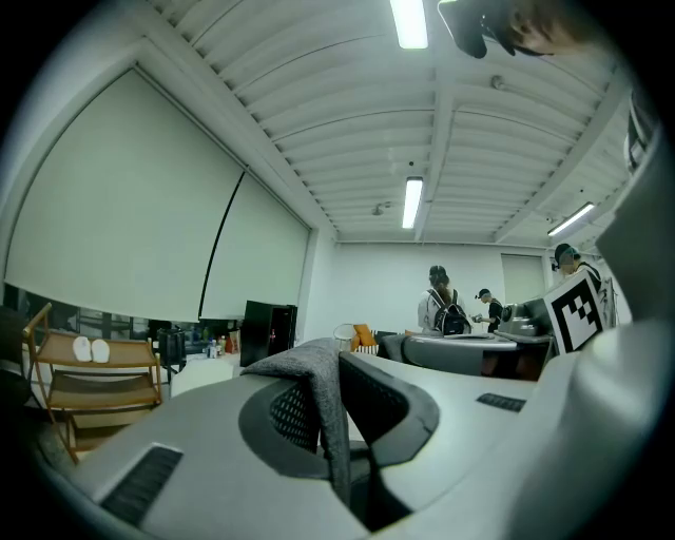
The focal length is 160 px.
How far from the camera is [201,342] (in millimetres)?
1447

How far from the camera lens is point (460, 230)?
119.00 inches

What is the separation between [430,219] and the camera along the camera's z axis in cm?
290.0

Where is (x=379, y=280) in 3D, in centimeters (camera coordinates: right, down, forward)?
(93.5, 21.3, 362.0)

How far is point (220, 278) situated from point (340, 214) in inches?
98.35

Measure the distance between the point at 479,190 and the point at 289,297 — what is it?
139.02 inches

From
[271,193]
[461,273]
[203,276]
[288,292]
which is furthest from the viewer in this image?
[461,273]

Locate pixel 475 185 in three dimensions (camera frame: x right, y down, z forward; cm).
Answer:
(198.2, -125.0, 173.5)

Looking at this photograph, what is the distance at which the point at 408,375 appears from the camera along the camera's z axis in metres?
0.067

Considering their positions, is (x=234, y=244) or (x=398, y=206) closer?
(x=234, y=244)

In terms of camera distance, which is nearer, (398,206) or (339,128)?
(339,128)

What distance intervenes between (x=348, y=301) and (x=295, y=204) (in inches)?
93.68

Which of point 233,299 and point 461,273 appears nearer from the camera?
point 233,299

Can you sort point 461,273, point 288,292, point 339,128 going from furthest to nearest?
point 461,273 → point 288,292 → point 339,128

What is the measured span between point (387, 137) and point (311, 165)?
1.066m

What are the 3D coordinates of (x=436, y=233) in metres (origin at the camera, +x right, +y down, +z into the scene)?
(2.268, -0.870, 3.338)

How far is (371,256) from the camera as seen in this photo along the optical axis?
3797mm

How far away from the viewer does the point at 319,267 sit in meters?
3.233

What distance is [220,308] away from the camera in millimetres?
1465

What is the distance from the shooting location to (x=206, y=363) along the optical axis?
3.369 ft

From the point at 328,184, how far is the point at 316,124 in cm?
98.4

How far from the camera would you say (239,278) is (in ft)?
5.606

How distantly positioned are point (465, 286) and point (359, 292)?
2.463 metres
